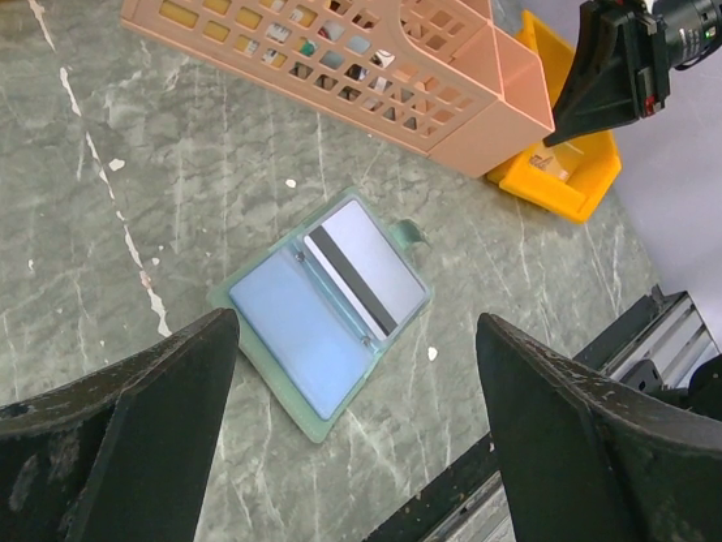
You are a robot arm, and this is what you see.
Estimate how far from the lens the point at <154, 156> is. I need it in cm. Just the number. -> 30
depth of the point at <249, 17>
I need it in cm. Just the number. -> 32
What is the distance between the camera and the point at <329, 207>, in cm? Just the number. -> 37
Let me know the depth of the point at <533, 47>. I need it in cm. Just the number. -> 46
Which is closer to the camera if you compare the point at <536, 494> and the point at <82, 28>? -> point at <536, 494>
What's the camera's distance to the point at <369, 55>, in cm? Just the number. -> 34
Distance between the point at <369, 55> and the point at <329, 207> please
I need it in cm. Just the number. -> 11
